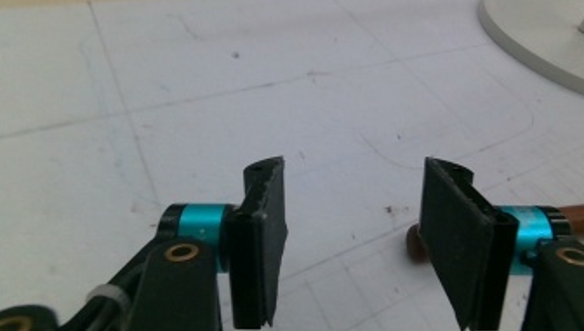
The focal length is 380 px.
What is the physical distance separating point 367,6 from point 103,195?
0.931ft

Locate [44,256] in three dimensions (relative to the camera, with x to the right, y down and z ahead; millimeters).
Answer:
(-102, 38, 162)

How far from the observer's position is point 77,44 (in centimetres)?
26.0

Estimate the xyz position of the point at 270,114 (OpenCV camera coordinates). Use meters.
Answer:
(-0.013, -0.032, 0.236)

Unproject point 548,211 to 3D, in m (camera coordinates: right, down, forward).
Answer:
(0.056, 0.010, 0.077)

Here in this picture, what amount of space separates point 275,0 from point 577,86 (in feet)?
0.871

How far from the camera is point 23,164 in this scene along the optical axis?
19.2 cm

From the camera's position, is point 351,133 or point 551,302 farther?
point 351,133

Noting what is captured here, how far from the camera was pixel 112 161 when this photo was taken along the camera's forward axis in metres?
0.199

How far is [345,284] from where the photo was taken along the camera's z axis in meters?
0.166

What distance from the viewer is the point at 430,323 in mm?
158

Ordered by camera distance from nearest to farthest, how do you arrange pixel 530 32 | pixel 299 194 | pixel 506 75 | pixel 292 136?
pixel 299 194 < pixel 292 136 < pixel 506 75 < pixel 530 32

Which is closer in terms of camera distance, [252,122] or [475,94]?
[252,122]

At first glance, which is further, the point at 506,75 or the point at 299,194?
the point at 506,75

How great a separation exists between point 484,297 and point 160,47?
0.848 ft

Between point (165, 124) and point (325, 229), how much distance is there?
0.359 feet

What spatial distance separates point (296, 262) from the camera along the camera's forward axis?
0.171 meters

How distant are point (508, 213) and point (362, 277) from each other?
106 millimetres

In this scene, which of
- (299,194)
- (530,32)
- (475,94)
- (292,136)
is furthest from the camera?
(530,32)

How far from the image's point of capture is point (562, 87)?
298 mm

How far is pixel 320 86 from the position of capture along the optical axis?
260 millimetres

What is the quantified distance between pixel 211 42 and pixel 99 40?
0.241 ft

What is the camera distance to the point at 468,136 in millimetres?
243
